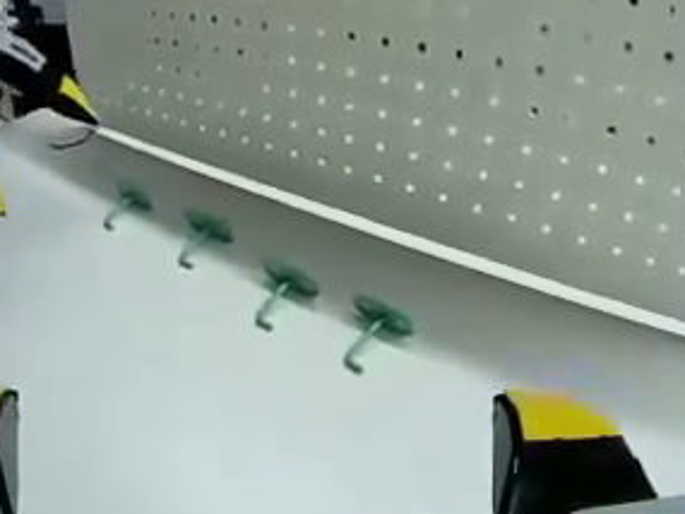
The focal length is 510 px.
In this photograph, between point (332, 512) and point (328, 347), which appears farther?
point (328, 347)

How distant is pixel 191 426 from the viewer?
10.03 inches

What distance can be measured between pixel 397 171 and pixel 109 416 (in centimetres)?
25.2

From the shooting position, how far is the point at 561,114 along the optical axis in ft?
0.925

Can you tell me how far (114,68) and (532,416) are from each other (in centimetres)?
51.5

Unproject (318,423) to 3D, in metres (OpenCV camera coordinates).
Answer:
(-0.010, 0.090, 0.264)

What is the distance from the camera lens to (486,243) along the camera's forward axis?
0.358m

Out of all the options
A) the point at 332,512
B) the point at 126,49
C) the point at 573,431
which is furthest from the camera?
the point at 126,49

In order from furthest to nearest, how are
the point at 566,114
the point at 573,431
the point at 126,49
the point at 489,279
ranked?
the point at 126,49
the point at 489,279
the point at 566,114
the point at 573,431

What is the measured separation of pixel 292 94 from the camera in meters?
0.375

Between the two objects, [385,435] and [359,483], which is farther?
[385,435]

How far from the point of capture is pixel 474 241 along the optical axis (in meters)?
0.363

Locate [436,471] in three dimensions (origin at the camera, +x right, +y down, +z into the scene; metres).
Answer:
(0.051, 0.110, 0.242)

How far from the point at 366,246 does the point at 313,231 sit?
4.5 centimetres

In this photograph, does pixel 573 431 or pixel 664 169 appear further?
pixel 664 169

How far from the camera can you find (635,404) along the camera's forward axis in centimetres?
26.8

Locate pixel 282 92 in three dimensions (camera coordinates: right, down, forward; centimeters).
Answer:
(-4.5, -12.7, 37.8)

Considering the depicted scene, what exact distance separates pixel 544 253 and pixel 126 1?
1.407ft

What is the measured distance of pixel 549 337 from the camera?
12.48 inches

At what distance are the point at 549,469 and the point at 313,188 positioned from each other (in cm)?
34.4

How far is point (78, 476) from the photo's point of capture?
0.716ft

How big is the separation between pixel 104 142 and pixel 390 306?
1.325ft

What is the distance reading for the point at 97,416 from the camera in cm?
25.0
